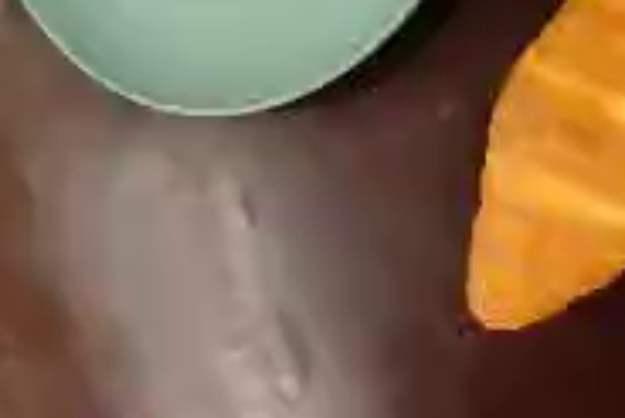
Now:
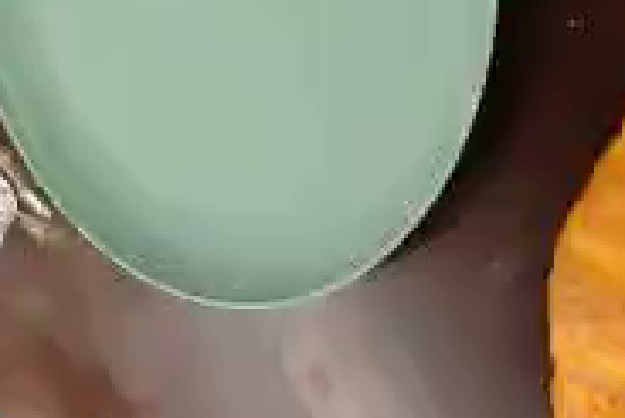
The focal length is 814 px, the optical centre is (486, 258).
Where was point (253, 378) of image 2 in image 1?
[175, 199]
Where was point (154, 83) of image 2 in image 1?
out of view
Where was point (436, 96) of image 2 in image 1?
out of view
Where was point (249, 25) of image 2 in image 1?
out of view
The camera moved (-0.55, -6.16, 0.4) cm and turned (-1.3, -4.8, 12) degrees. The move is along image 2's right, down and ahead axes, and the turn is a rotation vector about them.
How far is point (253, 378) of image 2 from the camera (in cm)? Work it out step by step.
In image 1: (175, 199)
Lens distortion: small
Corrected for the turn = (175, 199) rotated by (1.3, 4.8, -12) degrees = (243, 240)
Disparity in y = 240 - 378 = -138 px
Pixels from centre = 240 - 258 = -18 px
Depth = (focal length * move down - pixels from centre * move ahead) / disparity = (814 * (-6.16) - (-18) * 0.4) / (-138) = (-5014.24 - (-7.2)) / (-138) = -5007.04 / (-138) = 36.3 cm
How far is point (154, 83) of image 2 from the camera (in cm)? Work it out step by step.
In image 1: out of view, so can't triangulate
Depth by eye: about 33.3 cm
